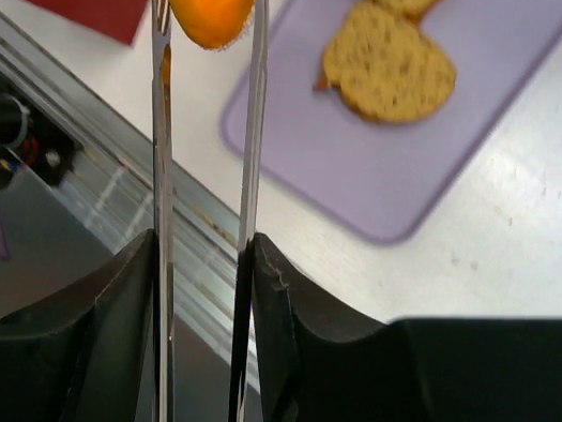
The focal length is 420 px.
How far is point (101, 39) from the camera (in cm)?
49.8
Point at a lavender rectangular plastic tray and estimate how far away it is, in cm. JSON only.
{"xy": [377, 177], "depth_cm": 39.1}
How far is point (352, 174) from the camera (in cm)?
39.9
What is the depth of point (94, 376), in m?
0.074
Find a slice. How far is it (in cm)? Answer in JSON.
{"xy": [391, 73], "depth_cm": 35.9}
